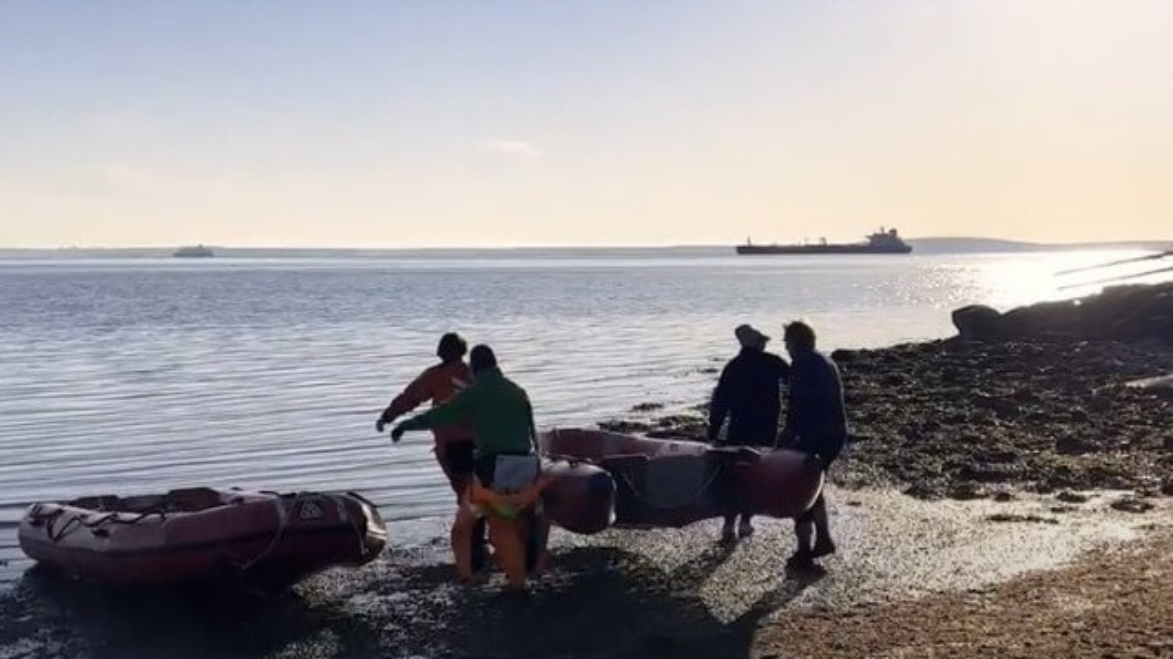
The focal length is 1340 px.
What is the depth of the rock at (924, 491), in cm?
1345.3
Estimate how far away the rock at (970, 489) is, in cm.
1332.8
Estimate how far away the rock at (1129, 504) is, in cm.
1214.1
